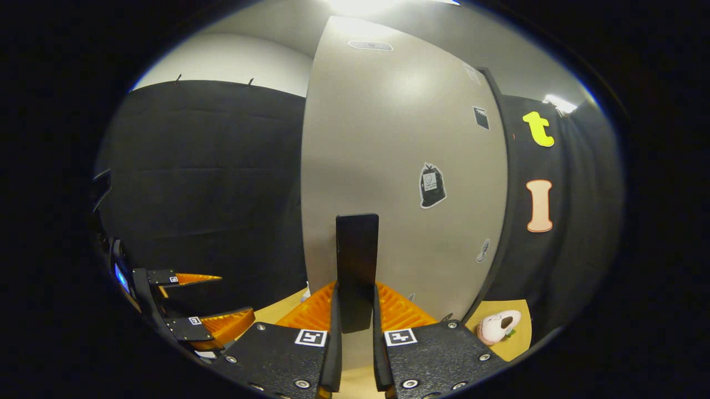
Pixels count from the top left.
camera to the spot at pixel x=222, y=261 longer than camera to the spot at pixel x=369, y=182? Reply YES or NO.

YES.

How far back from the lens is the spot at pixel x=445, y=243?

162 mm.

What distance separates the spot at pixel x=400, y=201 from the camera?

150 mm.

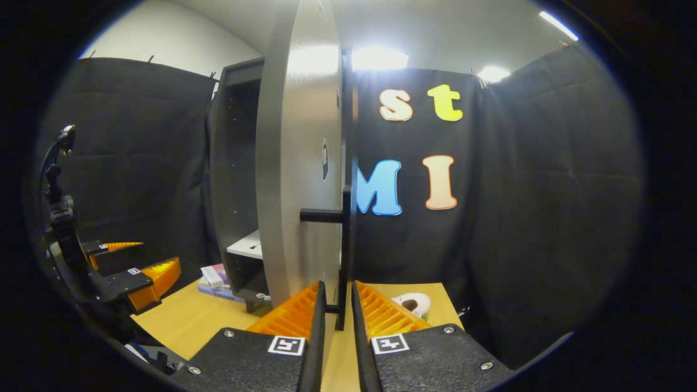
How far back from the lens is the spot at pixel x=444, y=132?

983 mm.

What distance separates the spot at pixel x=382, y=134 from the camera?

1031 mm.

